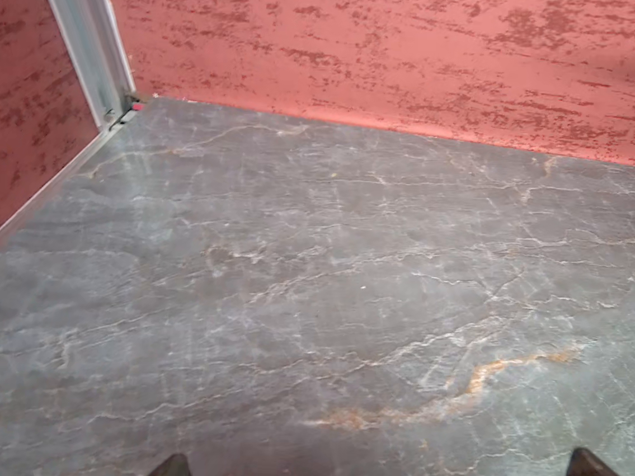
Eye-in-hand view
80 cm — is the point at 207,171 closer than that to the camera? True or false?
true

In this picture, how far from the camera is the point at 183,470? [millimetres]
The point at 183,470 is at a depth of 95 mm.

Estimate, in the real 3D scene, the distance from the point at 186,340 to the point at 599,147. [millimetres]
The actual distance between the point at 186,340 and the point at 599,147 is close to 472 mm.

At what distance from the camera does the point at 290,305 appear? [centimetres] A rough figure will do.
In camera coordinates, the point at 290,305 has a depth of 24 cm.

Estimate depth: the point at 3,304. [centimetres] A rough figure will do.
From the lens, the point at 3,304 is about 25 cm away.

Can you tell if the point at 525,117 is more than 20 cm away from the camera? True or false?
true

